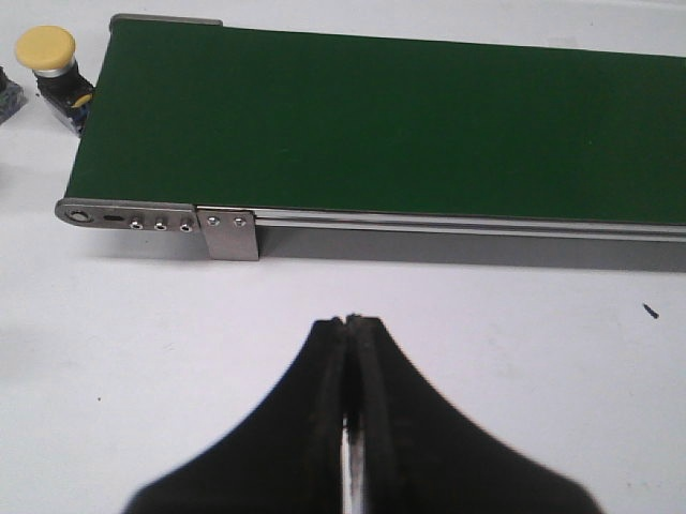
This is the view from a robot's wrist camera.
(1) the yellow button at (46, 47), width
(Unit: centimeters) Reply in plain English.
Solution: Close to 3.7 cm.
(2) How far is the yellow button at (46, 47) from where the picture was taken? (Unit: centimeters) Reply in plain English.
Solution: 35.2 cm, roughly.
